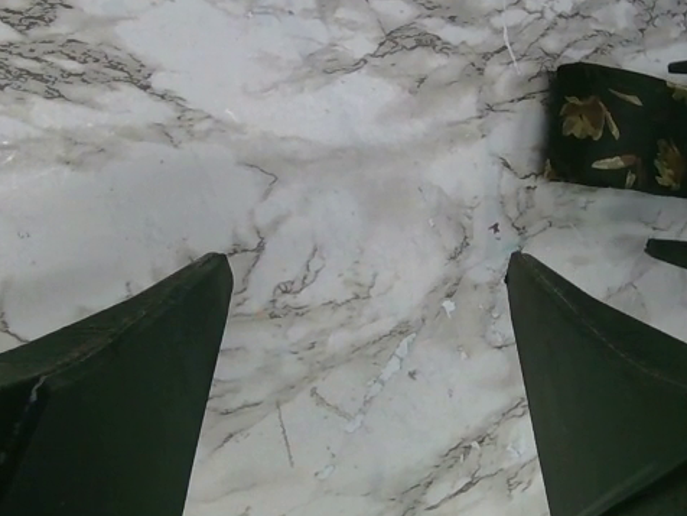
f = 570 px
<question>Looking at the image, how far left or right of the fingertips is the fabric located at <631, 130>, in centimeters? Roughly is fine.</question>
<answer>13 cm right.</answer>
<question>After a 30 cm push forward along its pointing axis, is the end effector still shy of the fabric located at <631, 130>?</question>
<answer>Nope.</answer>
